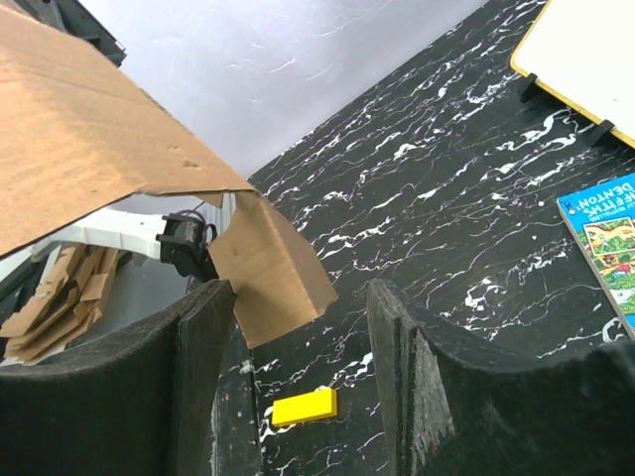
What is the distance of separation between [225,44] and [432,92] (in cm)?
41.4

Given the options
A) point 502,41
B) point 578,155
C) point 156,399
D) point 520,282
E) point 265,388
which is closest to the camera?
point 156,399

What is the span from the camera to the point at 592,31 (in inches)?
18.88

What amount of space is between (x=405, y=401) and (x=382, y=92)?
804mm

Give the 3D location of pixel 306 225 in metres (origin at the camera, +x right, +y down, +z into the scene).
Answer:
(-0.022, -0.029, 0.698)

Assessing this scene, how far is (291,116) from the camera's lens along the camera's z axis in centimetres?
89.1

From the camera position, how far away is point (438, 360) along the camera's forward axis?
0.240 ft

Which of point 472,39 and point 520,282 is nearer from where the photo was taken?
point 520,282

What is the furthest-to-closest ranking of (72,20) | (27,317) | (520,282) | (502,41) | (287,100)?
(27,317) → (287,100) → (502,41) → (520,282) → (72,20)

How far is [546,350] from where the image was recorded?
1.223 ft

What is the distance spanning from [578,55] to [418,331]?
568mm

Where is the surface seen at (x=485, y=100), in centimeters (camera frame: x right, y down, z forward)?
(26.7, -22.5, 61.9)

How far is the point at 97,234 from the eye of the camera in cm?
64.0

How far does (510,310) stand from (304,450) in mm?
283

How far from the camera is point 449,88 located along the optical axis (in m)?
0.687

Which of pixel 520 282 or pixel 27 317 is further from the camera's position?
pixel 27 317

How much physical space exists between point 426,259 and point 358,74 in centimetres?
52.4

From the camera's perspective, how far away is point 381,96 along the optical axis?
2.628 ft

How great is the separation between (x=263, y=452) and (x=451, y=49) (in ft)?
2.526

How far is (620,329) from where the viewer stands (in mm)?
349

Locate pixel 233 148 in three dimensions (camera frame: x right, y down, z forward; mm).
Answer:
(-199, -219, 915)

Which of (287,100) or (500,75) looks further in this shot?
(287,100)

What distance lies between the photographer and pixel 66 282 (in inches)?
36.63
